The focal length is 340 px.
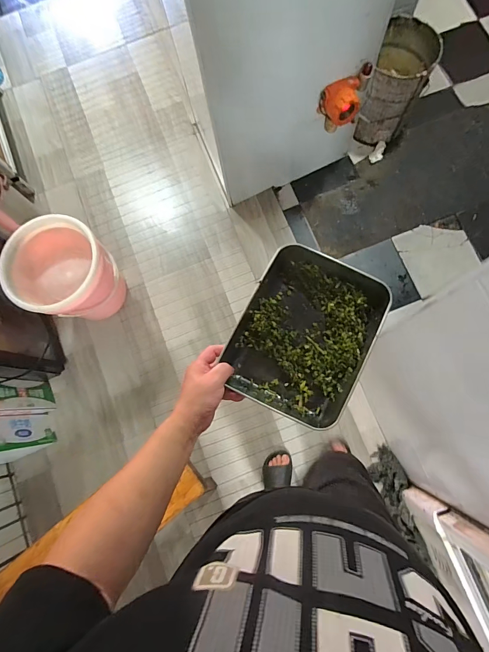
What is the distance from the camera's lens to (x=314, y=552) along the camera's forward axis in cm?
27.4

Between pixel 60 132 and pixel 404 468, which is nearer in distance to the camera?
pixel 404 468

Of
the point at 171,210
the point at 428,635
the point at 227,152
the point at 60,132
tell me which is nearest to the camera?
the point at 428,635

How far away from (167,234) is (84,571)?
137.8cm

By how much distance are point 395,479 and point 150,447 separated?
41.54 inches

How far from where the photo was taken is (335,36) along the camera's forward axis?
95.5 centimetres

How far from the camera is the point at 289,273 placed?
537 millimetres

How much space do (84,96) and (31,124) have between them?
28.1 cm

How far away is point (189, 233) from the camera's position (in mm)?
1510

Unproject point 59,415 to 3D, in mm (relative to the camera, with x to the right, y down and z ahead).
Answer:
(-742, 367, 1373)

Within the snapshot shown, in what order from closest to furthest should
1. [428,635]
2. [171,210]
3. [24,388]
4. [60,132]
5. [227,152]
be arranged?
1. [428,635]
2. [227,152]
3. [24,388]
4. [171,210]
5. [60,132]

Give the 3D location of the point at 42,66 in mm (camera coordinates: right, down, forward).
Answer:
(-975, -1254, 1779)

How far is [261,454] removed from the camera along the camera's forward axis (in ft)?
4.117

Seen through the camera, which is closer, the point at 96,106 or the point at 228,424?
the point at 228,424

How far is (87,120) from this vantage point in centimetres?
169.9

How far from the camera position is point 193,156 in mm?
1594

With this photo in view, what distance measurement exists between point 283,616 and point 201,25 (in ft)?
3.576

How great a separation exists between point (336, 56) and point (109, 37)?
1391 millimetres

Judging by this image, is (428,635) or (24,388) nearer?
(428,635)

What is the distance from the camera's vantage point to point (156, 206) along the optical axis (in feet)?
5.094

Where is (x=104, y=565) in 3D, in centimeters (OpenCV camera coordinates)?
(-14.0, 24.2, 32.9)

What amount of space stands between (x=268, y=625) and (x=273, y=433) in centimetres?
108.0

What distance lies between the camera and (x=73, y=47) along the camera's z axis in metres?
1.790
